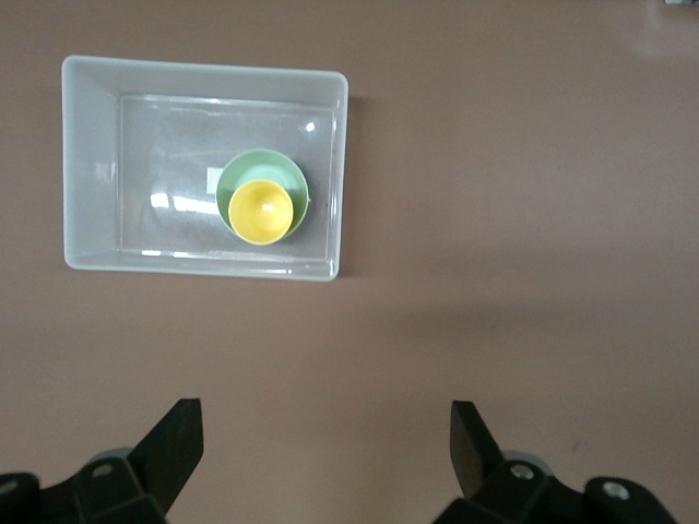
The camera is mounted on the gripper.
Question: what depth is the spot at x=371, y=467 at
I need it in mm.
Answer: 634 millimetres

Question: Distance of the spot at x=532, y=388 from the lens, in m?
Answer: 0.632 metres

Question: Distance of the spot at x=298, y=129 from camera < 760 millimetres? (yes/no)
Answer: yes

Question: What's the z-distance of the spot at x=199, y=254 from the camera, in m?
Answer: 0.594 metres

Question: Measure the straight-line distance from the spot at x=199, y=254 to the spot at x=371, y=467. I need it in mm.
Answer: 404 millimetres

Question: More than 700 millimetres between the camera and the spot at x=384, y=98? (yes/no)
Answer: no

